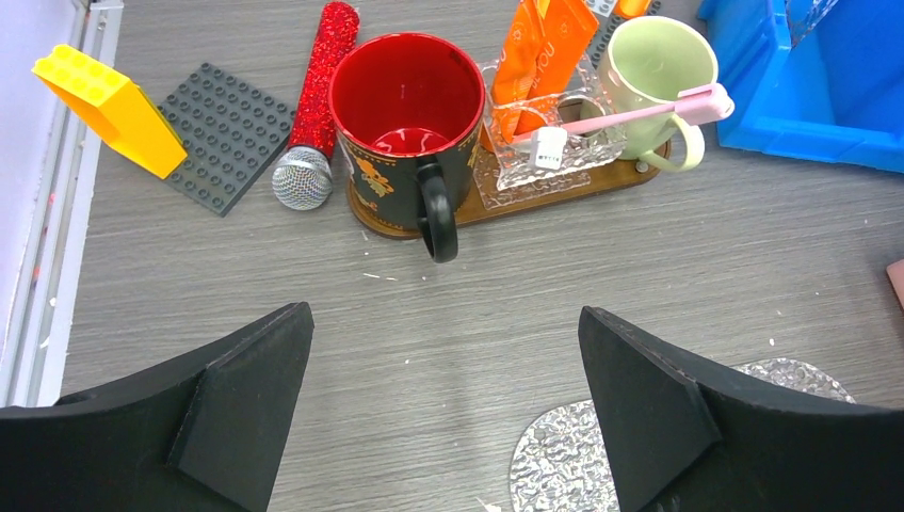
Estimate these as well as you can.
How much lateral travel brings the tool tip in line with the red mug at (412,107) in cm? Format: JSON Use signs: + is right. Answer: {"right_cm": -2.9}
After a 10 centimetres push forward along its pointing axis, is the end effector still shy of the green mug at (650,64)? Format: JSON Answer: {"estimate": true}
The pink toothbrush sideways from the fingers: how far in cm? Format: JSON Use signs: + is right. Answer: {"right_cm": 15.2}
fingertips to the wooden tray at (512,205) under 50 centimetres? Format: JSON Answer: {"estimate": true}
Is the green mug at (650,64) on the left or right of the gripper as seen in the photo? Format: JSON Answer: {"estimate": "right"}
